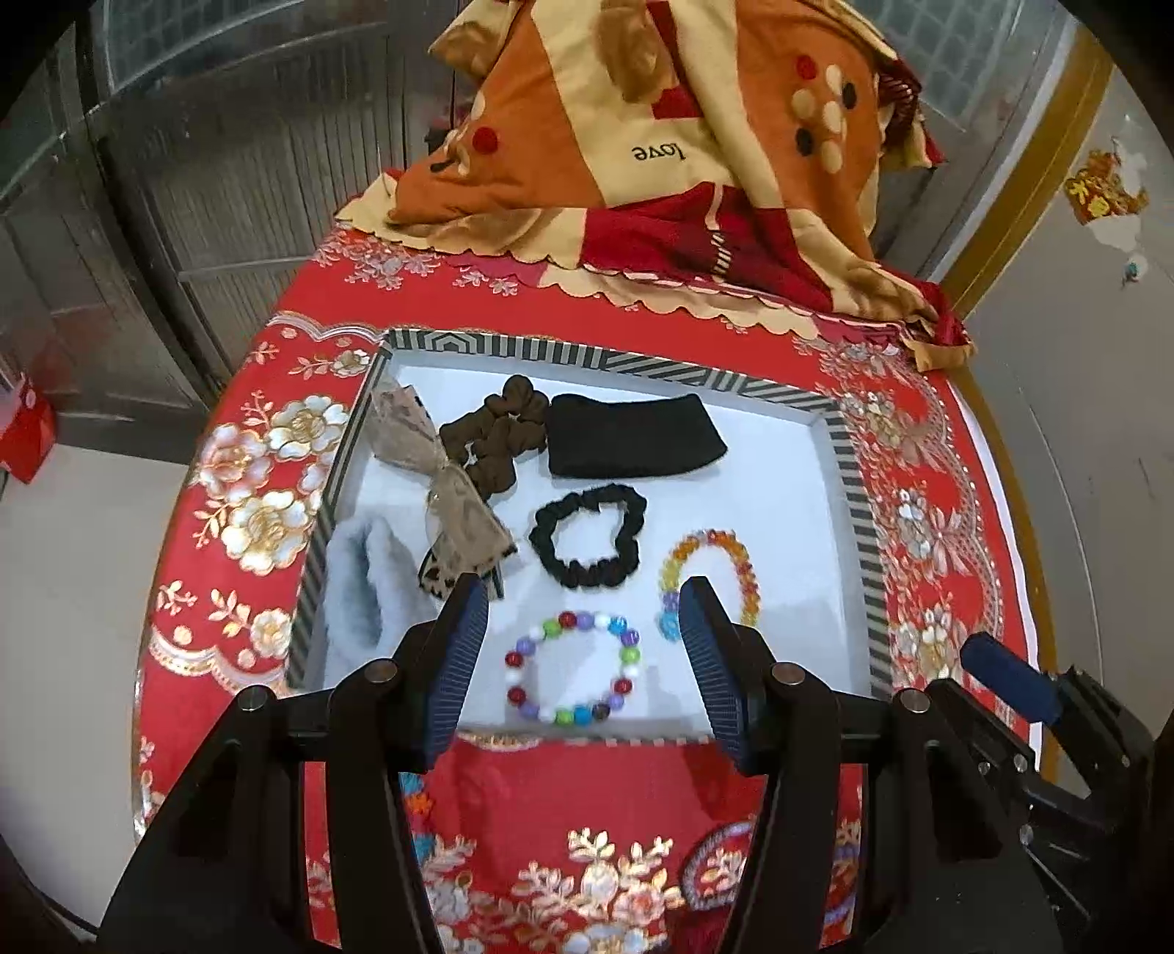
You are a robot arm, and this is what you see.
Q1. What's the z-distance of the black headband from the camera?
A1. Approx. 264 mm.

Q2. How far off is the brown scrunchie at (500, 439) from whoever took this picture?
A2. Approx. 258 mm.

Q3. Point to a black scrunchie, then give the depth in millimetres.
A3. (558, 565), 242 mm

